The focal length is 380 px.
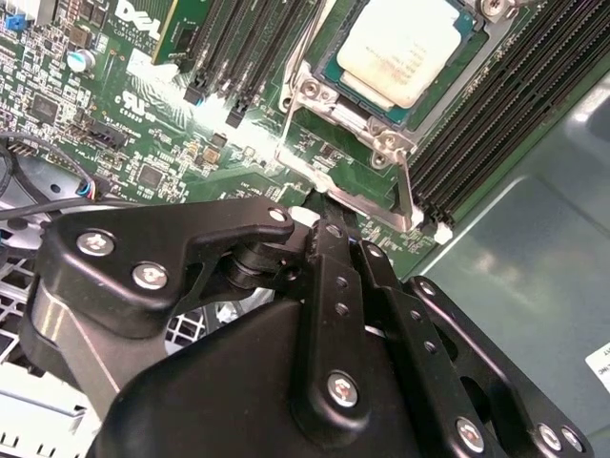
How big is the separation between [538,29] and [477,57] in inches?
1.07

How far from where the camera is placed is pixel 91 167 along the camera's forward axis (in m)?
0.204

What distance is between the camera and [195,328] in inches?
9.89

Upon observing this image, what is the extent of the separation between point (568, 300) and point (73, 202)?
236 mm

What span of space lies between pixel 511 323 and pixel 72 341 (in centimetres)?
16.4

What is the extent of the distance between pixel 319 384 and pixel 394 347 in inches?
1.24

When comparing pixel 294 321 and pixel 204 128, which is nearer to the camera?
pixel 294 321

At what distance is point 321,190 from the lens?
157 mm

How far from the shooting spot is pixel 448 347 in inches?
4.22

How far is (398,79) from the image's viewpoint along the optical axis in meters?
0.169

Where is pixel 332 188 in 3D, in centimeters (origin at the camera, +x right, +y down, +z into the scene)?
(1.2, -1.6, 15.7)

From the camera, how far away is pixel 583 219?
6.06 inches

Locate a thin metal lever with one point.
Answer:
(408, 192)

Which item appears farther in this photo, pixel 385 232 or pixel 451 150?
pixel 385 232

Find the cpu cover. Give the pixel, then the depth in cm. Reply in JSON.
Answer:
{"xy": [333, 105], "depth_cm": 18.0}

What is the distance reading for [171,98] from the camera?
0.183m

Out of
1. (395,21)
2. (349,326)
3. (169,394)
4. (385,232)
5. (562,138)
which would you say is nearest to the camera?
(169,394)

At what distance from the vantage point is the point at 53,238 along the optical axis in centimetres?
6.6

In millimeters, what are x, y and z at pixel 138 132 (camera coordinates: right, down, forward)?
(-84, -49, 193)
